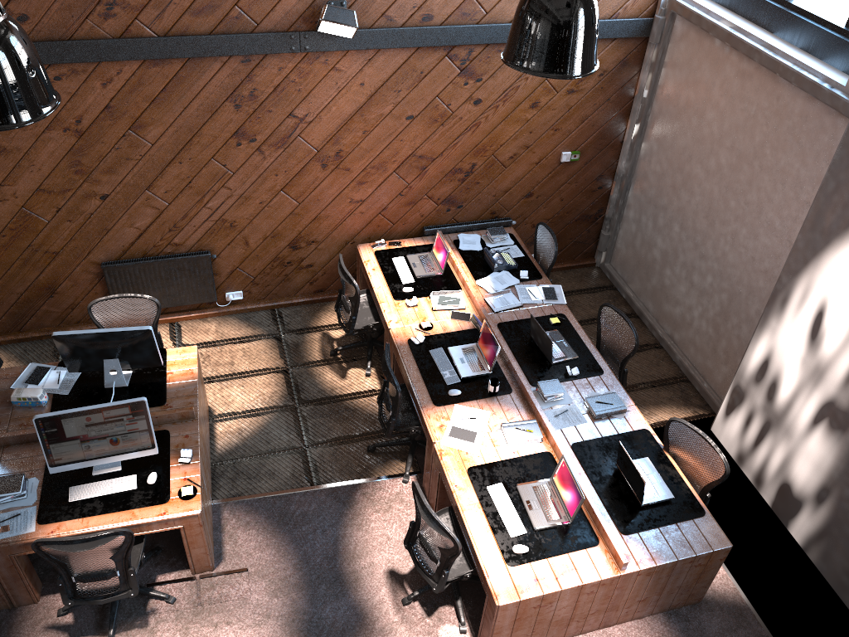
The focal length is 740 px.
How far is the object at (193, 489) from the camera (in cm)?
512.9
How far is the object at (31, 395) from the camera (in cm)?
567.0
